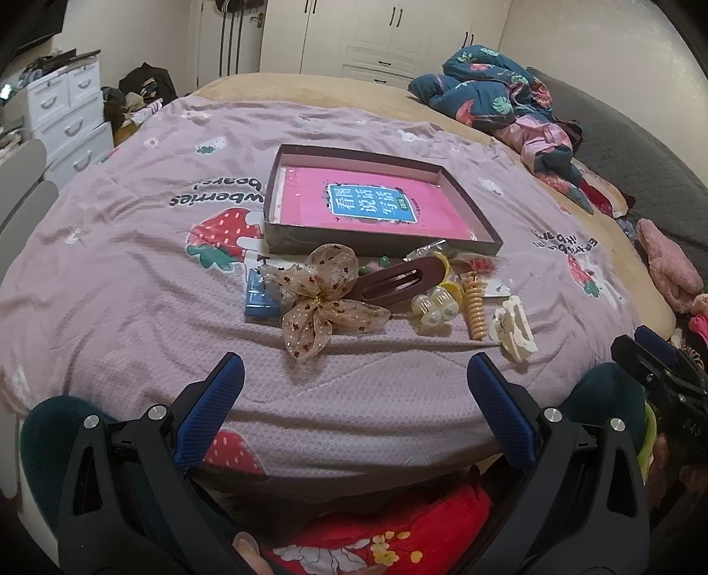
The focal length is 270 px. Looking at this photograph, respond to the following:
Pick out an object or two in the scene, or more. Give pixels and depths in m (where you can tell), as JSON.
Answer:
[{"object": "orange spiral clip", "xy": [474, 305], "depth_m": 0.267}, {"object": "shallow dark box", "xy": [310, 241], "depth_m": 0.277}, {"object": "brown oval hair clip", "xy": [398, 279], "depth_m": 0.256}, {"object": "blue packet", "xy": [259, 299], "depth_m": 0.216}, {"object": "pink book", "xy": [376, 208], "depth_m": 0.377}, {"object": "clear pearl clip", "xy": [434, 305]}]

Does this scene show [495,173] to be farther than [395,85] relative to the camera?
No

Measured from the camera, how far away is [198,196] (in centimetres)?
32.4

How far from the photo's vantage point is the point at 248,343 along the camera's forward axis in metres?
0.209

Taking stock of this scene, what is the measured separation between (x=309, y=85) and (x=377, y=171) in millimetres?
971

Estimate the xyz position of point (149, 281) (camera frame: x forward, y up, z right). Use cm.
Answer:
(22.0, 0.1, -20.6)

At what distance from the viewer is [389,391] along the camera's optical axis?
0.209 metres

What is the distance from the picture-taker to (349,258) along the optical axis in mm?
237

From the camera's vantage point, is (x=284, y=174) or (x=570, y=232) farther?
(x=570, y=232)

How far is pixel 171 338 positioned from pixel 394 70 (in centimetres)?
292.5

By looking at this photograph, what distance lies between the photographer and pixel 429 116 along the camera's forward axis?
3.284ft

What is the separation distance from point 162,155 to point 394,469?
57.1 centimetres

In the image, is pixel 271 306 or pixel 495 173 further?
pixel 495 173

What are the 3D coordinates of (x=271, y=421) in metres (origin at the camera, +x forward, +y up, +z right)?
(0.173, -0.102, -0.060)

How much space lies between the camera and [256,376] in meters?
0.193

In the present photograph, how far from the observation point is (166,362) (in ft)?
0.583

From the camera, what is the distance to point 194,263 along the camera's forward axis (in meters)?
0.244

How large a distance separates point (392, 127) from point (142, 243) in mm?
651
